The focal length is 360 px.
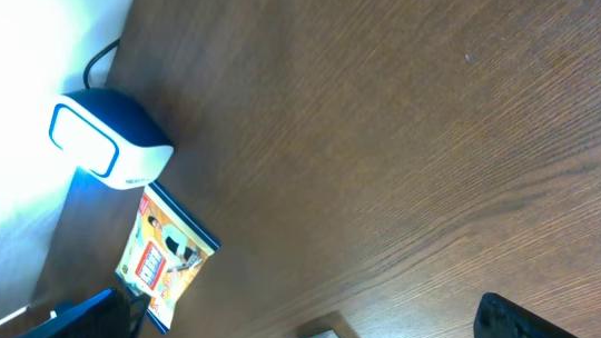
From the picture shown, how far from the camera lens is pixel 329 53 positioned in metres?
0.319

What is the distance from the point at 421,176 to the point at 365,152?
0.174ft

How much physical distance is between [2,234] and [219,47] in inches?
22.43

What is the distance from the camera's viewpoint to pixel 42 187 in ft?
1.983

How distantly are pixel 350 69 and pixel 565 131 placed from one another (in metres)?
0.167

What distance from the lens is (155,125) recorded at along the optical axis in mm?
463

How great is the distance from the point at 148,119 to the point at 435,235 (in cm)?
36.4

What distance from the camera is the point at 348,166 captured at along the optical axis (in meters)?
0.343

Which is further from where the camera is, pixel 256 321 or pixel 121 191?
pixel 121 191

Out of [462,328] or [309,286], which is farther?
[309,286]

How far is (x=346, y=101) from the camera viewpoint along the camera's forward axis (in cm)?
32.5

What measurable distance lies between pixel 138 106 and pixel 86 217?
12.24 inches

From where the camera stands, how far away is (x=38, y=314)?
38.57 inches

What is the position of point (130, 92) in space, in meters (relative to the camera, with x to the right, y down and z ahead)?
(-0.223, -0.100, 0.476)

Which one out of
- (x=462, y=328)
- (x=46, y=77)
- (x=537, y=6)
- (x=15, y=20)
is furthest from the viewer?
(x=46, y=77)

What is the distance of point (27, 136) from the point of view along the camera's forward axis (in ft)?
1.602

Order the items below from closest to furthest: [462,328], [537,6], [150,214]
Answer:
[537,6] → [462,328] → [150,214]

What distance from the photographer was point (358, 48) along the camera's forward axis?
0.305 m

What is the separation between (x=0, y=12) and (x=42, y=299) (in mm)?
858

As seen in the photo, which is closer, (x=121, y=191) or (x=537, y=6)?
(x=537, y=6)

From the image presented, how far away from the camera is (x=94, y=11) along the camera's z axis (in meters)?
0.404

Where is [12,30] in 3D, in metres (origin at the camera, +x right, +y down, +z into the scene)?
(-0.288, -0.139, 0.362)

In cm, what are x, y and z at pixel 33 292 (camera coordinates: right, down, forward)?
(-71.0, 33.1, 94.5)
